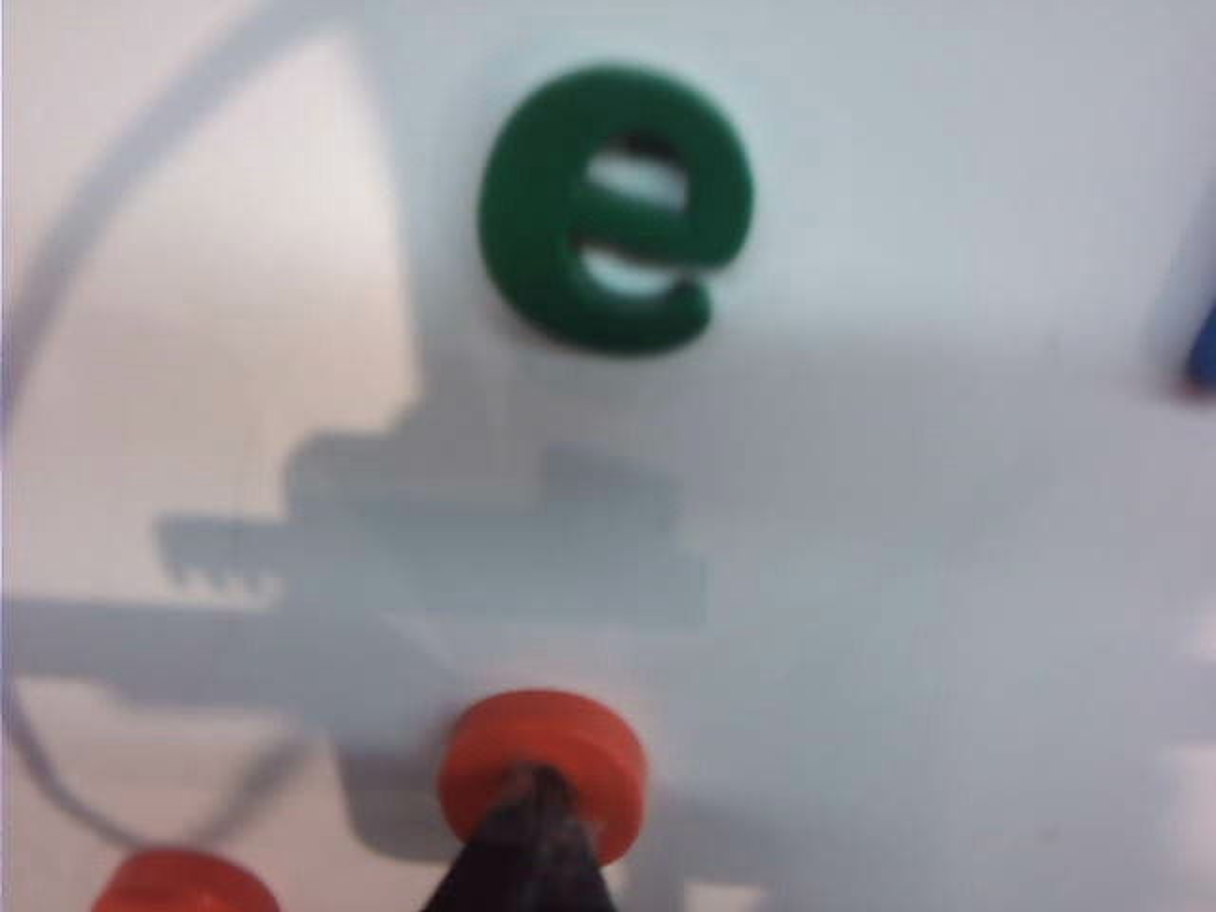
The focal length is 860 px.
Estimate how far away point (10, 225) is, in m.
0.08
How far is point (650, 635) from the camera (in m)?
0.10
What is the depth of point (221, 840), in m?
0.12
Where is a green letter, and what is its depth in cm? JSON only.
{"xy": [542, 208], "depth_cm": 7.8}
